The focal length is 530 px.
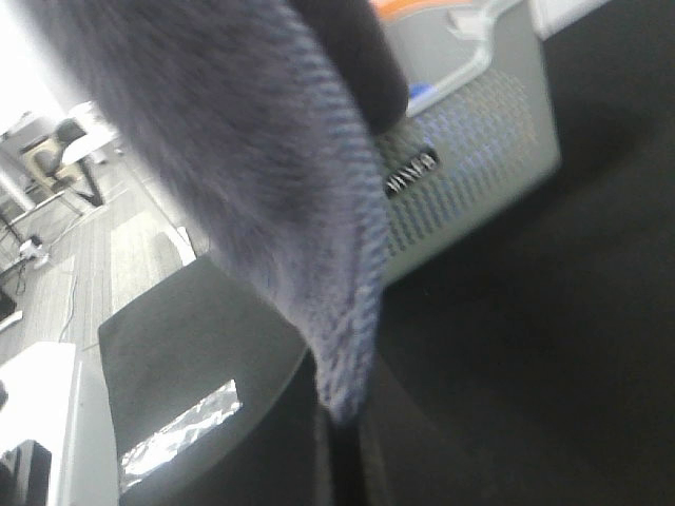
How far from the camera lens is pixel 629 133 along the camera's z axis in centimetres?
52.8

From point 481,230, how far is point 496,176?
0.053 metres

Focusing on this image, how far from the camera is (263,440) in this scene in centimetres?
7.5

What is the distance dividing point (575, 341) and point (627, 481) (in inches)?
4.00

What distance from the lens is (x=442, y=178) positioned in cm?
46.8

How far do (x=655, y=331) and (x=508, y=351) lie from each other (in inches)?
3.71

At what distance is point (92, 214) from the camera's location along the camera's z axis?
3998 mm

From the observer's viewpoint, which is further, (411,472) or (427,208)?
(427,208)

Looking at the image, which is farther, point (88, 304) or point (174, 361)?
point (88, 304)

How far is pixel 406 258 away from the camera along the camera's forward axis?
0.490 metres

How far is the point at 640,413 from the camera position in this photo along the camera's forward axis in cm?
31.3

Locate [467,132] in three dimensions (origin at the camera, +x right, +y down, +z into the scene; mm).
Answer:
(114, -90, 465)

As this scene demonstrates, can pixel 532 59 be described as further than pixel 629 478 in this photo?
Yes

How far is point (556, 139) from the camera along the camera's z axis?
52.4cm

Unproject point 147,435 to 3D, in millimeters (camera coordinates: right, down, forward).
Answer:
(-176, 186, 492)

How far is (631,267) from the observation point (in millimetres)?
399

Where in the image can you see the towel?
(212,138)

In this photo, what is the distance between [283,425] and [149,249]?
10.262 ft
